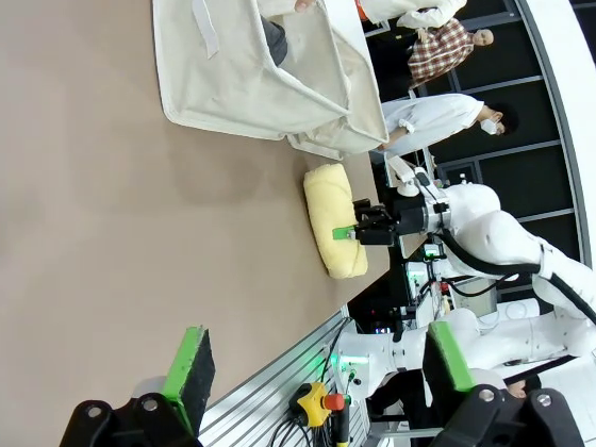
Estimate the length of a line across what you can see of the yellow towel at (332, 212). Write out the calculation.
Physical span ≈ 20.5 cm
Edge pixels: (321, 166), (347, 276)
Span in the image = √((347 − 321)² + (276 − 166)²) = 113 px
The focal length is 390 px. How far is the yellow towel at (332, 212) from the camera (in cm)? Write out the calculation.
Depth = focal length × physical span ÷ span in the image = 390 × 20.5 ÷ 113 = 70.8 cm
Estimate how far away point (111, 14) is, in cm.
32.7
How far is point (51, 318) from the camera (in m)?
0.24
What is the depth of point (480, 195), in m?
0.72
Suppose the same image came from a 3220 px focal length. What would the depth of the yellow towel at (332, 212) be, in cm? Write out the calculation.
Depth = focal length × physical span ÷ span in the image = 3220 × 20.5 ÷ 113 = 584.2 cm
